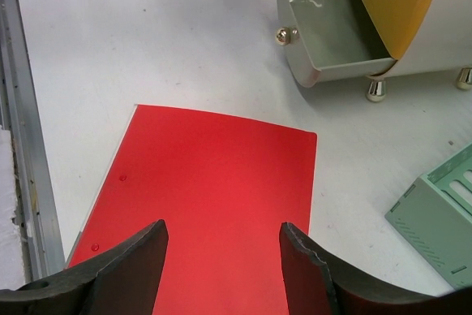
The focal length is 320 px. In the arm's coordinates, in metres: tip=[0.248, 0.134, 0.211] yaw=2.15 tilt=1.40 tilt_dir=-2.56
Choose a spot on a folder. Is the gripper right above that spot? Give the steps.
Folder: at (212, 206)
Where the gripper would land: (235, 305)
Gap right in the picture ≈ -0.026 m
Gap up in the picture ≈ 0.108 m
Picture right, in the arm's axes = (cos(yaw), sin(yaw)) = (cos(2.15), sin(2.15)) = (-0.547, 0.837)
Picture up, in the arm's axes = (-sin(yaw), cos(yaw)) = (-0.837, -0.547)
Move = gap right × picture right + gap up × picture up = -0.026 × (-0.547, 0.837) + 0.108 × (-0.837, -0.547) = (-0.076, -0.081) m
Goal = tip + move = (0.248, 0.134) + (-0.076, -0.081) = (0.172, 0.053) m
Distance to move = √((-0.076)² + (-0.081)²) = 0.111 m
Lined up (within 0.02 m)? 0.111 ≥ 0.02, so no
